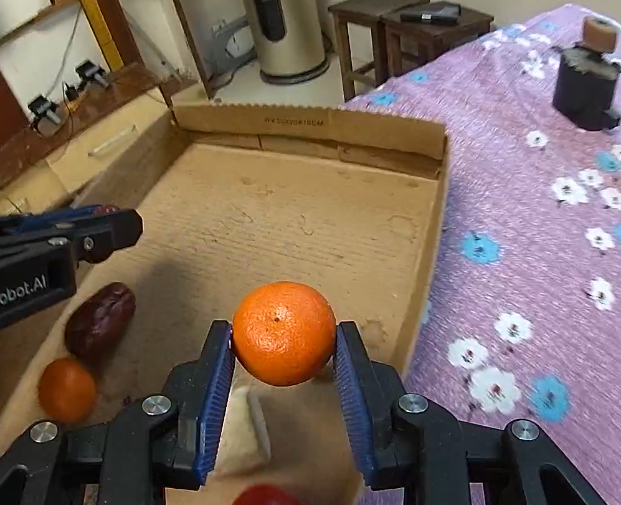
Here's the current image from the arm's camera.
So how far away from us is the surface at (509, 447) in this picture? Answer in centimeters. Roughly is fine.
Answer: 7 cm
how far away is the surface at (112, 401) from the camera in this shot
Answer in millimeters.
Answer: 164 mm
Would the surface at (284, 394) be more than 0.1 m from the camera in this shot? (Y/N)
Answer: Y
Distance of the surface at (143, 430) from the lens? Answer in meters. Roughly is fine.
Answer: 0.07 m
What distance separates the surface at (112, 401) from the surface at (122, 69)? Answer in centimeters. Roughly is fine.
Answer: 192 cm
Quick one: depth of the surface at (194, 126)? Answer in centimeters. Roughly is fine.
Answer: 27 cm
